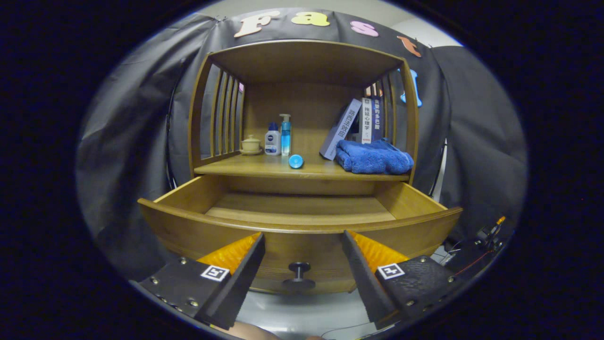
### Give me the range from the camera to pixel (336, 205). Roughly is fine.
That's 43 centimeters.

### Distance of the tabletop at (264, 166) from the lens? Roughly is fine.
I'd say 37 centimeters.

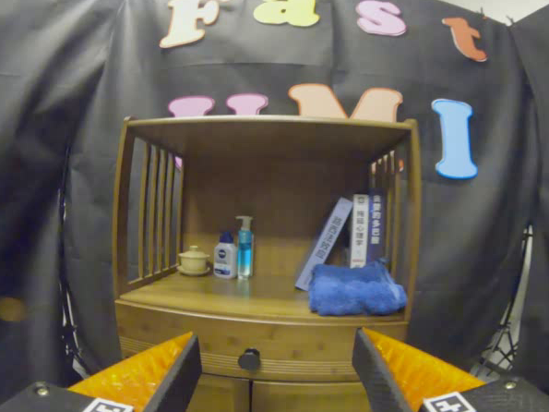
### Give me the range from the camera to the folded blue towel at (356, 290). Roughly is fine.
That's 48 centimeters.

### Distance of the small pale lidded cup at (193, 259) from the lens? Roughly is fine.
I'd say 76 centimeters.

